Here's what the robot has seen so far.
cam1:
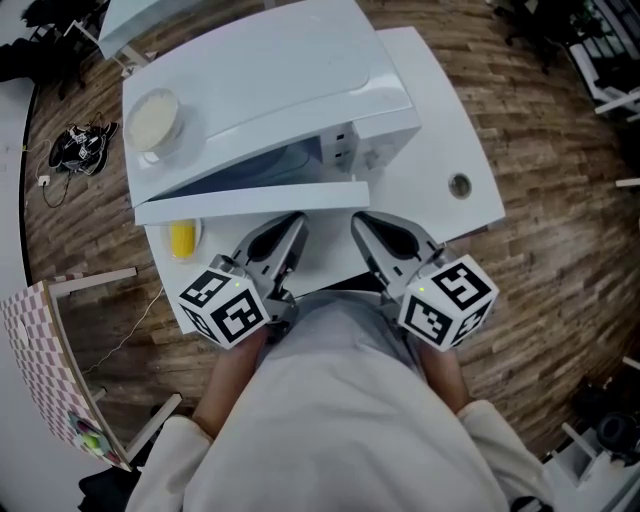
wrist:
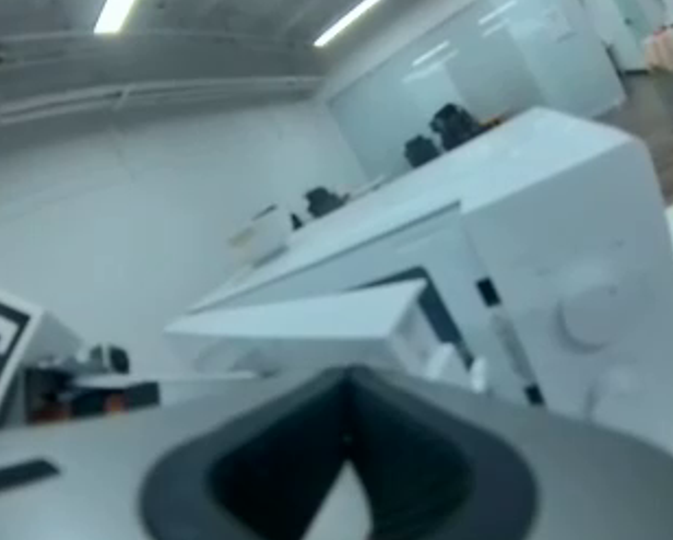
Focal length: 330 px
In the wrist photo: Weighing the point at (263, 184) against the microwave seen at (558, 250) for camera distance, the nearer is the microwave seen at (558, 250).
